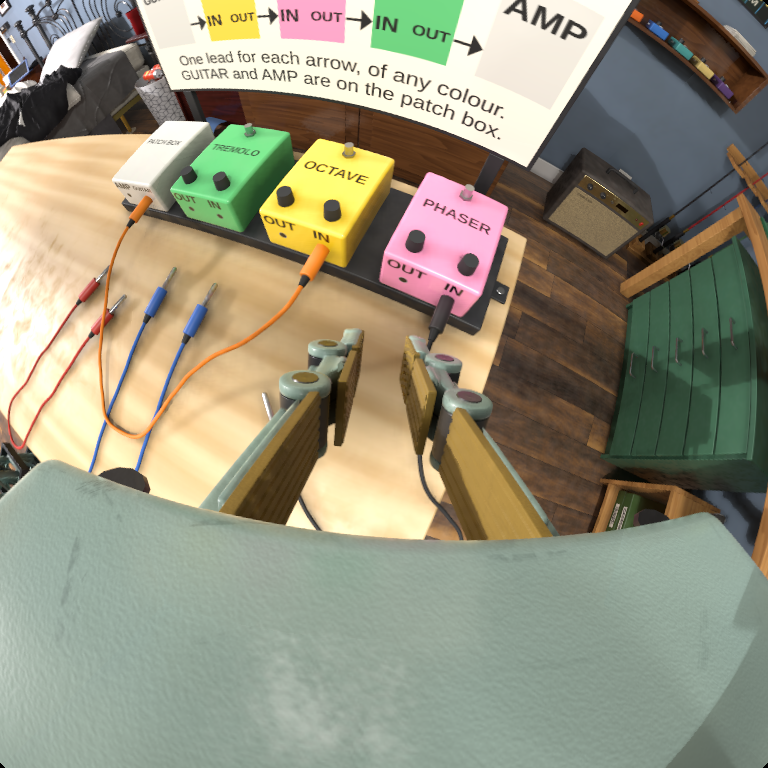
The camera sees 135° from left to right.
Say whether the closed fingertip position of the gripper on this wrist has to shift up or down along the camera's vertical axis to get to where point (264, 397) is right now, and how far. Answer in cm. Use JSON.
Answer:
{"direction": "down", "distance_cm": 2.3}

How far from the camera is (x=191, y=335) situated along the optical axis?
0.295 m

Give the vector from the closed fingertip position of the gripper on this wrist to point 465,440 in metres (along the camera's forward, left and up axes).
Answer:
(-0.090, -0.029, -0.030)

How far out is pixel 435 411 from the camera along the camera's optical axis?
14.8cm

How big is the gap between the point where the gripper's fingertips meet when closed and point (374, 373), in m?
0.117

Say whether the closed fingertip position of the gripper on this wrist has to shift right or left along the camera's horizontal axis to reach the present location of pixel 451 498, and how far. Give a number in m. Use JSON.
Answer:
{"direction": "right", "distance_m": 0.026}

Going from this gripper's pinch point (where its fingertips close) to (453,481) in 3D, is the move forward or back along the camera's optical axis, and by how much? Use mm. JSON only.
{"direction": "back", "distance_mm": 85}

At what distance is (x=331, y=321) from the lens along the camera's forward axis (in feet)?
1.053

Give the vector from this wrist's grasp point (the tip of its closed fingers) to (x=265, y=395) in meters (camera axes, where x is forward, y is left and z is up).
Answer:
(0.093, 0.111, -0.021)

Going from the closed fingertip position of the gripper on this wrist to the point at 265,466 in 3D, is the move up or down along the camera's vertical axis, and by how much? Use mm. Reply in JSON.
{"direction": "down", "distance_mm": 31}

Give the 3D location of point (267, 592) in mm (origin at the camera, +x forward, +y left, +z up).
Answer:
(23, 10, -18)

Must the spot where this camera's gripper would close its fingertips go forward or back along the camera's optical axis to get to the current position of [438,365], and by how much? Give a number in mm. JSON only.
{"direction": "back", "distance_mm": 33}

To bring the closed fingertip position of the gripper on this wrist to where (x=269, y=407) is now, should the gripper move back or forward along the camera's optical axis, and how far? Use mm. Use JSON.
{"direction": "forward", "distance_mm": 92}

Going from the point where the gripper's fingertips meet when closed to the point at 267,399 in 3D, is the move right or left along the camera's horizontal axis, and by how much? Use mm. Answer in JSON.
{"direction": "left", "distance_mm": 109}

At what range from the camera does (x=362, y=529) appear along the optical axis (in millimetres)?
291

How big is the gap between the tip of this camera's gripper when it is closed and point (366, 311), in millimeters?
142

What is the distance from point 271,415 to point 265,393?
0.022 meters

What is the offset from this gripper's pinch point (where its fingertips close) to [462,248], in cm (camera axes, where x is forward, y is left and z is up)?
(6.2, -7.0, 10.8)
